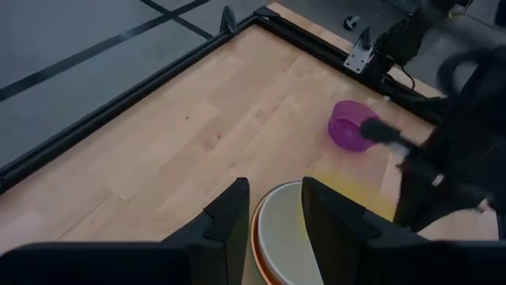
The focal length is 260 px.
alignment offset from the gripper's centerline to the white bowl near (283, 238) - right: 2.5cm and down: 16.6cm
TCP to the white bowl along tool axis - 16.8cm
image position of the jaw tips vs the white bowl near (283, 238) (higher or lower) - higher
